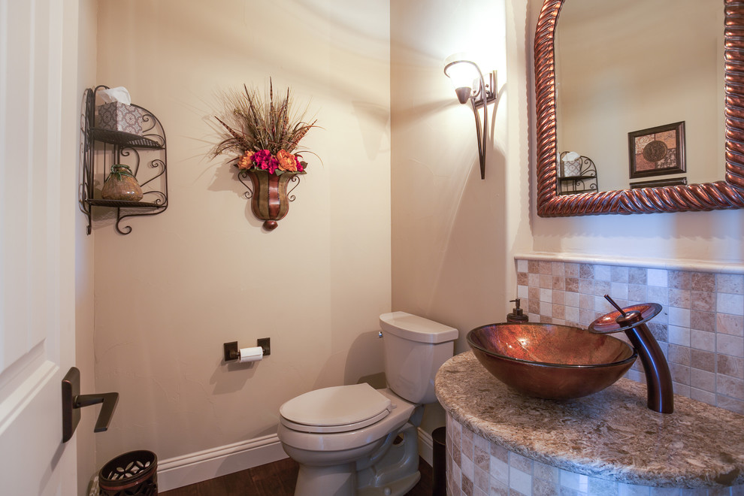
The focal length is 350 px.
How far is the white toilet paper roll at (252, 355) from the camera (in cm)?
173.7
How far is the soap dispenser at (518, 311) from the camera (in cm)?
127.1
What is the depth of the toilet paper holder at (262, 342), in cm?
176.1
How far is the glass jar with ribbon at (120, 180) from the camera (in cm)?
141.0
